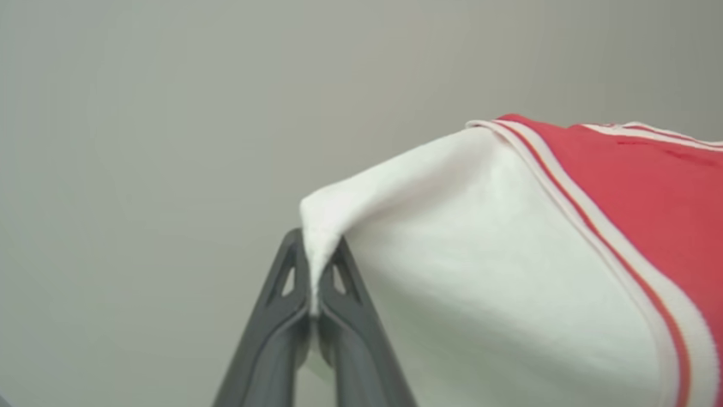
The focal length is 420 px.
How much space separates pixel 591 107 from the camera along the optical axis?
1.572 feet

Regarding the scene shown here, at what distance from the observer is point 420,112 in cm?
41.1

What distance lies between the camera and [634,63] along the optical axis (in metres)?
0.481

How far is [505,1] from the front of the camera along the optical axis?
41.8 centimetres

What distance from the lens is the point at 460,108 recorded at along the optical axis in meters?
0.420

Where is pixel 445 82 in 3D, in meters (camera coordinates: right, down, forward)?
(0.077, -0.115, 0.414)

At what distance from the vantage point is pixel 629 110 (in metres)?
0.495

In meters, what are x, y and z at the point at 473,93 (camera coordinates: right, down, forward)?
(0.105, -0.106, 0.423)

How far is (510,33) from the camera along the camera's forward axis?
0.426 meters

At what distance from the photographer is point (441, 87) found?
0.413 m

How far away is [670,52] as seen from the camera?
1.610ft

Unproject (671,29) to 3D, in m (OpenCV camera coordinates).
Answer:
(0.324, -0.182, 0.484)
